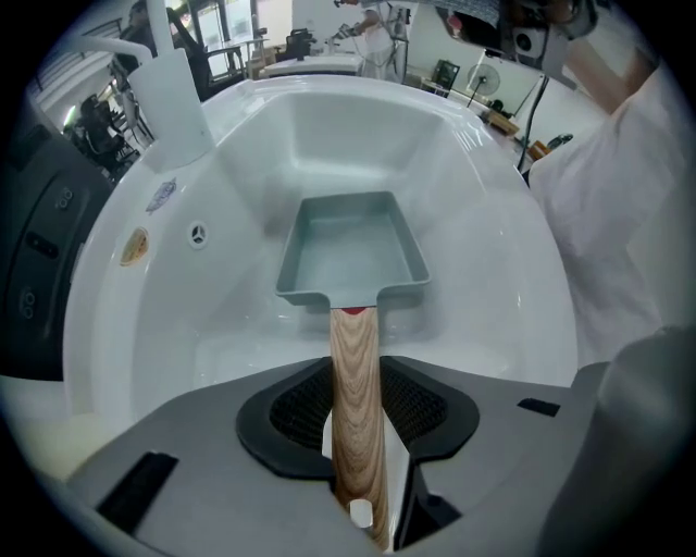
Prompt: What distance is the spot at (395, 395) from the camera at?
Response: roughly 7.4 centimeters

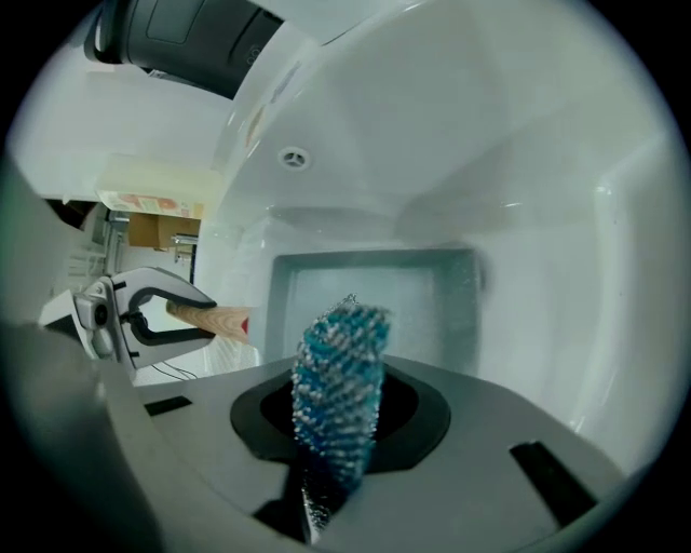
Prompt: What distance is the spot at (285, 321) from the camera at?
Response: roughly 17.4 centimeters

